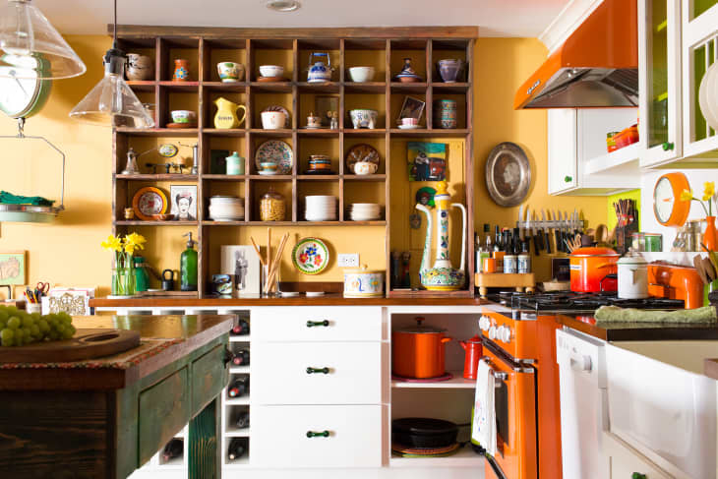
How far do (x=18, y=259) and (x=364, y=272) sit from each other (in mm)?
2143

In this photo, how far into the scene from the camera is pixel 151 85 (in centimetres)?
351

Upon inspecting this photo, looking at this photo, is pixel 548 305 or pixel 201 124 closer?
pixel 548 305

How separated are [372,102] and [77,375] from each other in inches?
114

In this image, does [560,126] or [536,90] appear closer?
[536,90]

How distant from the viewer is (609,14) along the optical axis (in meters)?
2.48

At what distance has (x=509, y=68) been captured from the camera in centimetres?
370

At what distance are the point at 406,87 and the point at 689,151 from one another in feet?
5.89

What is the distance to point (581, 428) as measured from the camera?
2033 mm

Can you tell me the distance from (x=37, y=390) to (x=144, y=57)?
286 cm

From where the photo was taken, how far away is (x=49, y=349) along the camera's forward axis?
1.12 meters

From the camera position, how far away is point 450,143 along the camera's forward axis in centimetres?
370

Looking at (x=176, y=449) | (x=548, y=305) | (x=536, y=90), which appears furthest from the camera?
(x=176, y=449)

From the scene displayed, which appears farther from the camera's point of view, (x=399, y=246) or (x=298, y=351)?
(x=399, y=246)

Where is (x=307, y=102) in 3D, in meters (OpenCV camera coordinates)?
(-0.32, -0.86, 3.71)

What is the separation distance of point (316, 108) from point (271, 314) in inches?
53.1

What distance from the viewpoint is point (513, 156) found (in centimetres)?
367

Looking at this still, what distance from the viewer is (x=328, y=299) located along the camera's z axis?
3.15m

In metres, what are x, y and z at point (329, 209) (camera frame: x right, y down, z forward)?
(-0.17, -0.18, 3.51)

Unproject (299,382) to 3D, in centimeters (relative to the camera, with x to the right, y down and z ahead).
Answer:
(-31, 75, 312)

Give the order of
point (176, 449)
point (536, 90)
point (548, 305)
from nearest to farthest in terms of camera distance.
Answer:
point (548, 305), point (536, 90), point (176, 449)

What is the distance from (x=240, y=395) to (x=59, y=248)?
151 centimetres

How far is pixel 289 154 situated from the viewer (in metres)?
3.69
